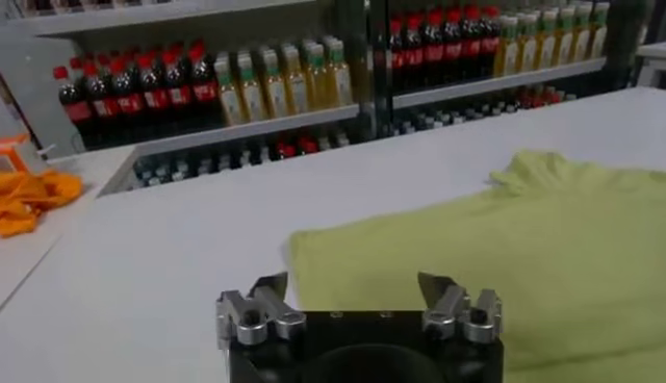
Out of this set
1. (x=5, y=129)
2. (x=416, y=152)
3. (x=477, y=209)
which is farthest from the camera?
(x=5, y=129)

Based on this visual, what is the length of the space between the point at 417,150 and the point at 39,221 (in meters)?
0.637

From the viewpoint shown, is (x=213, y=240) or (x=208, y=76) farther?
(x=208, y=76)

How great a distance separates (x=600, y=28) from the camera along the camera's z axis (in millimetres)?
1230

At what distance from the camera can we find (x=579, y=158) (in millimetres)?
527

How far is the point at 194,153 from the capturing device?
1.255 m

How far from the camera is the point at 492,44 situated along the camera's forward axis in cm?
116.5

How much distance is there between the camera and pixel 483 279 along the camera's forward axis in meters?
0.332

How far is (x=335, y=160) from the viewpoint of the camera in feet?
1.997

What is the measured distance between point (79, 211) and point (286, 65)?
0.709 meters

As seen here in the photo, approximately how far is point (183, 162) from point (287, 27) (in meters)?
0.627

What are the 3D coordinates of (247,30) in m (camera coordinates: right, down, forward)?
(-0.315, -0.607, 1.250)

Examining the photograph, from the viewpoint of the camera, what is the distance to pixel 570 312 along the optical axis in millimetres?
291

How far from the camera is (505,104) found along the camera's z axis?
4.595 ft

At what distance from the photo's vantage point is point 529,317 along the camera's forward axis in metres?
0.290

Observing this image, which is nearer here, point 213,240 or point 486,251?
point 486,251

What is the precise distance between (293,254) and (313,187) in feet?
0.523

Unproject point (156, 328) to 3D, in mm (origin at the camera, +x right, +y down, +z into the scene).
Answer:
(-170, 127, 329)

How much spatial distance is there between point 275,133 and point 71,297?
0.946 metres

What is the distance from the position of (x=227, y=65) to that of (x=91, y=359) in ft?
2.933

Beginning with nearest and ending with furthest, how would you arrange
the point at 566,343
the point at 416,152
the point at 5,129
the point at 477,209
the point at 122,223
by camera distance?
the point at 566,343 < the point at 477,209 < the point at 122,223 < the point at 416,152 < the point at 5,129

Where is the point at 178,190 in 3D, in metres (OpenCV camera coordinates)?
(-0.259, -0.009, 0.574)

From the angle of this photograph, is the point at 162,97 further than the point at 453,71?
No
